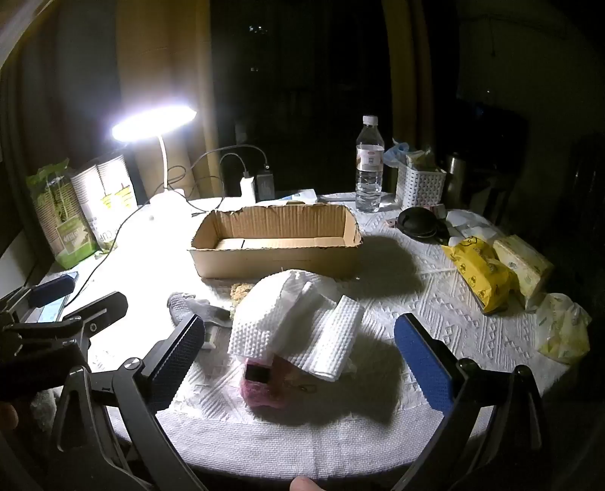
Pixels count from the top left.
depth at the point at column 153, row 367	65 mm
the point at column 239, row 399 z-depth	208 mm
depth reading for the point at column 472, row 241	331 mm
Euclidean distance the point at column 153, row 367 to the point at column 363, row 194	517 mm
